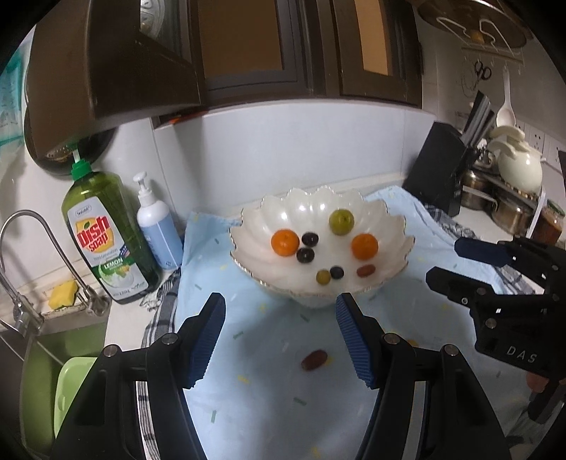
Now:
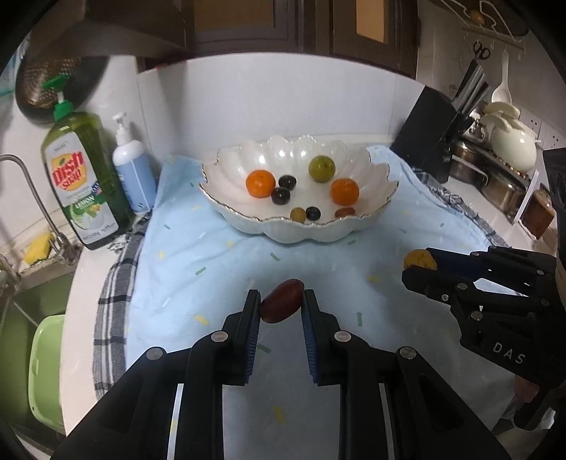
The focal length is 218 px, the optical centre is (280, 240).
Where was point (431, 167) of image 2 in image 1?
[443, 203]
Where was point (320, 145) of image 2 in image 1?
[338, 196]
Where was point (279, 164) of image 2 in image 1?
[301, 219]
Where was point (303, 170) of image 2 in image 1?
[323, 223]
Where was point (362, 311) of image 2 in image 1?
hidden
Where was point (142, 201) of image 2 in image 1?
[170, 259]
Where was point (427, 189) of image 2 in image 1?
[440, 228]
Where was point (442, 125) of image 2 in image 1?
[452, 162]
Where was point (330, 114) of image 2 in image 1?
[345, 160]
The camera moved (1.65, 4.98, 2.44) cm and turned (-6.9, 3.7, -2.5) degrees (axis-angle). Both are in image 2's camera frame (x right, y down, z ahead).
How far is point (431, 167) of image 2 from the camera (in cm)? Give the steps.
In image 1: (443, 203)
Lens distortion: too large to triangulate
Depth ≈ 40.7 cm
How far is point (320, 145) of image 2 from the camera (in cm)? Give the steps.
In image 1: (338, 196)
Lens distortion: too large to triangulate
Depth ≈ 39.4 cm
